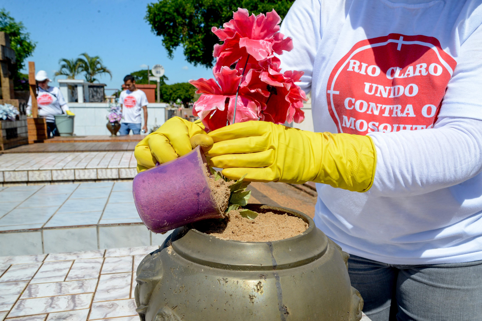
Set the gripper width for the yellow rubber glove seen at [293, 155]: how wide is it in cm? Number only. 9.4
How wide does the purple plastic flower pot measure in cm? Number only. 12.6
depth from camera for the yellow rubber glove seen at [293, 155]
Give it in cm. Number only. 72.1
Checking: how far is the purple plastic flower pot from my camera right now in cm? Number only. 66.2
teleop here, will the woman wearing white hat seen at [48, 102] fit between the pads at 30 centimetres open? no
